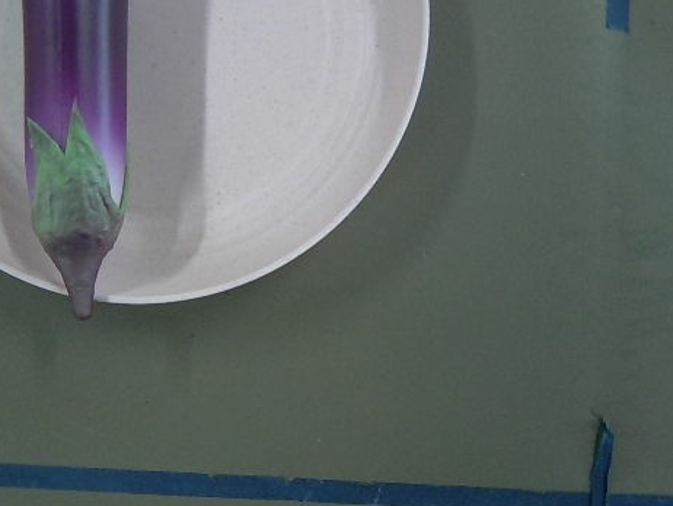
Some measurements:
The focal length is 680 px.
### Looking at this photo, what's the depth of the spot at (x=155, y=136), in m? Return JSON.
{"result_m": 0.284}

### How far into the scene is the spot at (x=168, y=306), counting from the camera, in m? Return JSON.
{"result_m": 0.288}

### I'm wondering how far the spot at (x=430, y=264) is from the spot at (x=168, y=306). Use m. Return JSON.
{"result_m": 0.114}

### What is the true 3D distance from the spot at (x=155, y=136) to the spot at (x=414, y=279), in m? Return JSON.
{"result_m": 0.126}

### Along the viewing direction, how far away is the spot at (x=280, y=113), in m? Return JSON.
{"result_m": 0.286}

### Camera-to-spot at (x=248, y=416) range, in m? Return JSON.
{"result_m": 0.289}

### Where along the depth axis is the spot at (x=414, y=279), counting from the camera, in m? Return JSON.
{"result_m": 0.292}

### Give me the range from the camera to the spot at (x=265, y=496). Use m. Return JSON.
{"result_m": 0.289}

